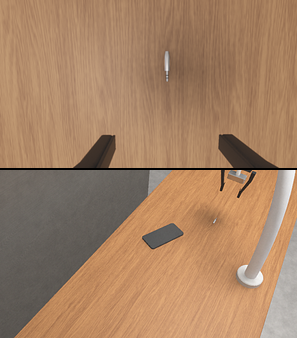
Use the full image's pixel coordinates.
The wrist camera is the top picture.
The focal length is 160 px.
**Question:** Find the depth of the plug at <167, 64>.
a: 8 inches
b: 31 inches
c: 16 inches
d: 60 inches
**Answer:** a: 8 inches

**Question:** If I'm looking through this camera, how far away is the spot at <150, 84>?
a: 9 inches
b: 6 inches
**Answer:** a: 9 inches

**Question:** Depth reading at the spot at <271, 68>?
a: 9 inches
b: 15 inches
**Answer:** a: 9 inches

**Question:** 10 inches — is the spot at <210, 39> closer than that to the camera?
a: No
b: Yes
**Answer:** b: Yes

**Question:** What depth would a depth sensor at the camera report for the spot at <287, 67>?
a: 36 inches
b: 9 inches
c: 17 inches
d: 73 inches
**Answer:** b: 9 inches

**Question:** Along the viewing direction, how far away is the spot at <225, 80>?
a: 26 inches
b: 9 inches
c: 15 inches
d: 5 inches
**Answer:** b: 9 inches

